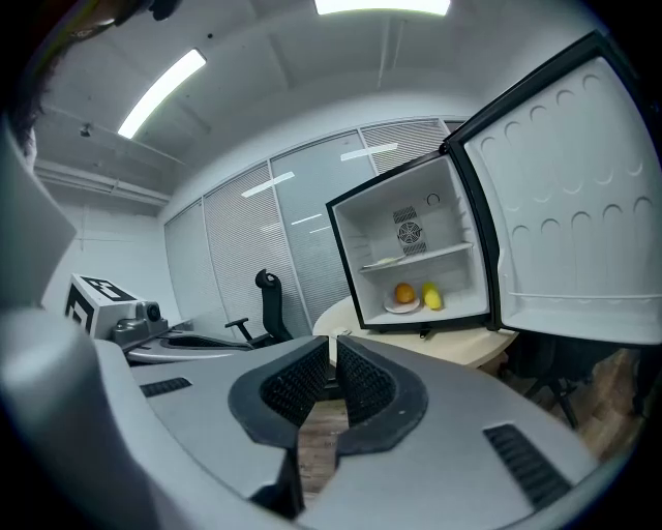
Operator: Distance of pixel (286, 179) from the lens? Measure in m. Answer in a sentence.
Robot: In this image, the depth of pixel (286, 179) is roughly 1.61 m.
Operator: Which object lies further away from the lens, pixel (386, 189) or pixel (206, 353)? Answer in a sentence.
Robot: Of pixel (386, 189) and pixel (206, 353), the one farther from the camera is pixel (386, 189).
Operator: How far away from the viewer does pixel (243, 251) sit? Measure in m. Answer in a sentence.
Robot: Pixel (243, 251) has a depth from the camera of 1.71 m.
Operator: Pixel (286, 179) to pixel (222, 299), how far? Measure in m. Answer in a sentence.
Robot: The actual distance between pixel (286, 179) and pixel (222, 299) is close to 1.71 m.
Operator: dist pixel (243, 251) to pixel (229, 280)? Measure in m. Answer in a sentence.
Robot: Pixel (229, 280) lies at a distance from pixel (243, 251) of about 0.44 m.
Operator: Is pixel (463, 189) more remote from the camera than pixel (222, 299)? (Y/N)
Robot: N
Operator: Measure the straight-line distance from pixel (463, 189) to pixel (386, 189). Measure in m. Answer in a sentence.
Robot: Measured point to point, pixel (463, 189) and pixel (386, 189) are 0.22 m apart.
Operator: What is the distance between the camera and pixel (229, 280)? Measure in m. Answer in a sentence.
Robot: From where the picture was taken, pixel (229, 280) is about 1.76 m away.
